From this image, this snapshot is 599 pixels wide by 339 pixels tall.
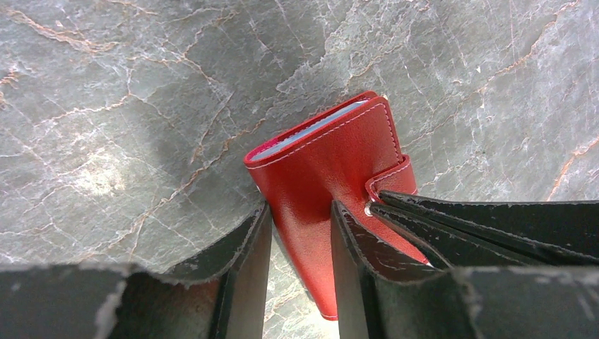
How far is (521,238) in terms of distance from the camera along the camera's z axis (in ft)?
0.292

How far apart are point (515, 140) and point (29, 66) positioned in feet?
0.897

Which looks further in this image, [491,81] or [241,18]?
[491,81]

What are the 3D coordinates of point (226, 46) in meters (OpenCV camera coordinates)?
(-0.033, -0.052, 0.128)

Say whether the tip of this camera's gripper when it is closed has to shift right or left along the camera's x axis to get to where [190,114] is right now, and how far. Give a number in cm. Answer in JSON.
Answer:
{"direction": "left", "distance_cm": 4.6}

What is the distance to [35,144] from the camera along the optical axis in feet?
0.363

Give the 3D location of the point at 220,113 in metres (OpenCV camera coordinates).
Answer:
(-0.037, -0.025, 0.134)

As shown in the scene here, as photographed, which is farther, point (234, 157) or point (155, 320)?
point (234, 157)

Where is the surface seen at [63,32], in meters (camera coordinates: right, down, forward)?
(-0.084, -0.049, 0.106)

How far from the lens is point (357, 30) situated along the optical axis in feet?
0.492

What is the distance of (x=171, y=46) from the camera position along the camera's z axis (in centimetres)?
12.0

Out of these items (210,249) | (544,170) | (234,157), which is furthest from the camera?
(544,170)

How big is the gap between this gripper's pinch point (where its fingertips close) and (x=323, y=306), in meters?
0.061

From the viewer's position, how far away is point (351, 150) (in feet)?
0.468

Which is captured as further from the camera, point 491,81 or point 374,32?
point 491,81

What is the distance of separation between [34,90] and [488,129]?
0.241 metres

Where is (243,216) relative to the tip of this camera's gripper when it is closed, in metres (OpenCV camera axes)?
(-0.028, 0.004, 0.000)

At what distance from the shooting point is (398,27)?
159mm

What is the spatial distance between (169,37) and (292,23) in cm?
5.2

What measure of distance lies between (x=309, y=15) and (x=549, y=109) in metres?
0.204

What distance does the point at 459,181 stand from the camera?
0.674 feet

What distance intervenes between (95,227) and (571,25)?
0.314 meters

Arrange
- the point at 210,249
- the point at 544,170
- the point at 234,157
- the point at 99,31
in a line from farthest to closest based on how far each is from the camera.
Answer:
1. the point at 544,170
2. the point at 234,157
3. the point at 99,31
4. the point at 210,249

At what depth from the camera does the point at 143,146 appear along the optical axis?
125mm

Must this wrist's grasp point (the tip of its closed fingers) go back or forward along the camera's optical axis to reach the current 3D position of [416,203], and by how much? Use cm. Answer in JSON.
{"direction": "back", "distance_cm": 2.2}

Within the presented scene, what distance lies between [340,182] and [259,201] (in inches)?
1.61

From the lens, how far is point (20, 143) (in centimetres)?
10.9
